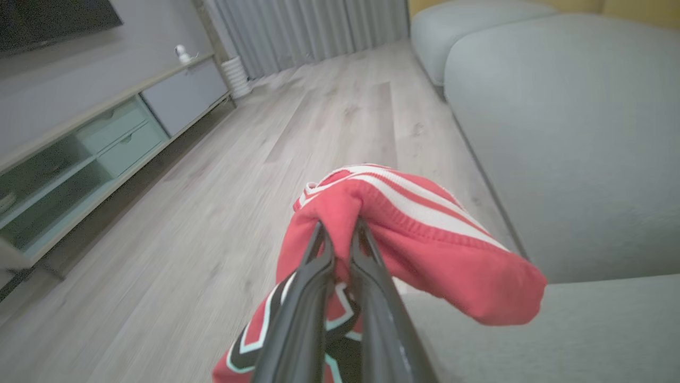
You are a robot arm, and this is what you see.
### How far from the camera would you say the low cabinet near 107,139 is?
approximately 1.33 meters

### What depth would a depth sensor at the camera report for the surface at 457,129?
approximately 1.20 meters

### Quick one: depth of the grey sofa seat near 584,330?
approximately 0.22 meters

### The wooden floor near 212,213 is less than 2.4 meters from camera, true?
yes

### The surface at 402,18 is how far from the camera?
approximately 2.78 meters

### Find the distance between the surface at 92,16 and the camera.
approximately 1.50 meters

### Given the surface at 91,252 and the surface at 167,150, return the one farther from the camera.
the surface at 167,150

